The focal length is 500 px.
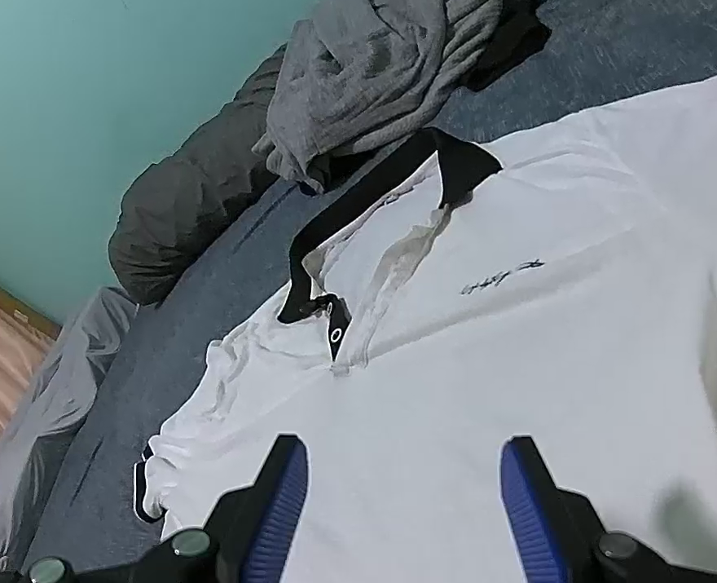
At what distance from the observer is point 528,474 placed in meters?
0.097

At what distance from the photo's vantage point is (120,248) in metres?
1.115

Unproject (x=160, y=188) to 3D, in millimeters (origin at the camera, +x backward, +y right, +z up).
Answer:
(-1073, -457, 238)

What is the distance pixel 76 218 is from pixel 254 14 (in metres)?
0.929

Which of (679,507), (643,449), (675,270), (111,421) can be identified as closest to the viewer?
(679,507)

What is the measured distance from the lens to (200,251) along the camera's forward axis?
1091mm

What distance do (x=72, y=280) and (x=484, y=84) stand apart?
171.8 centimetres

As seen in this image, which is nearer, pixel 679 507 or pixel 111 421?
pixel 679 507

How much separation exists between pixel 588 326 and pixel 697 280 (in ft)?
0.179

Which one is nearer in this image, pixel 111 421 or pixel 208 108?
pixel 111 421

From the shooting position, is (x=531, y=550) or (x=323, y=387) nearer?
(x=531, y=550)

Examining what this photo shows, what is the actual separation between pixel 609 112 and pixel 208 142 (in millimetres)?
914

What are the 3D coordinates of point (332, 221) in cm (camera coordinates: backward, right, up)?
(-51.0, -2.8, 7.2)

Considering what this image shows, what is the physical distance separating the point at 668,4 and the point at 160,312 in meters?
1.116

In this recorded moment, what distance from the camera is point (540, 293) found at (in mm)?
240

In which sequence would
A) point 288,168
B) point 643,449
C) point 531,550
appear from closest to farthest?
point 531,550 → point 643,449 → point 288,168

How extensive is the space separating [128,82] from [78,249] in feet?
2.270

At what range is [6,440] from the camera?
1.307 metres

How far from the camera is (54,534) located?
77.1 centimetres

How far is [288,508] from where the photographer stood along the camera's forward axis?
0.100 m

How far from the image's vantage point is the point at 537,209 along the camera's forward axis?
28.1 centimetres

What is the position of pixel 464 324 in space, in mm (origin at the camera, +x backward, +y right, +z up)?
(-274, 59, -18)

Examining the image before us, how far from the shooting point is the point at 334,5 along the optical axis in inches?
31.66
